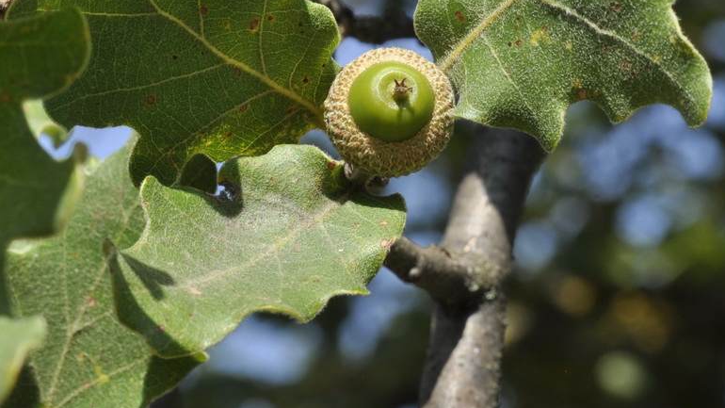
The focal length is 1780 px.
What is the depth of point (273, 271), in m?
0.197
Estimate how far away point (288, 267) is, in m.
0.198
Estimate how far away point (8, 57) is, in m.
0.184
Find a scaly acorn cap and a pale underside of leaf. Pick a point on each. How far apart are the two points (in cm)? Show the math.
Scaly acorn cap: pixel (389, 112), depth: about 20.4 cm
Pale underside of leaf: pixel (250, 248), depth: about 20.1 cm
Gap across the image: about 2.2 cm
Depth gap = 20.4 - 20.1 = 0.3 cm
Total distance = sqrt(gap across the image^2 + depth gap^2) = sqrt(2.2^2 + 0.3^2) = 2.2 cm
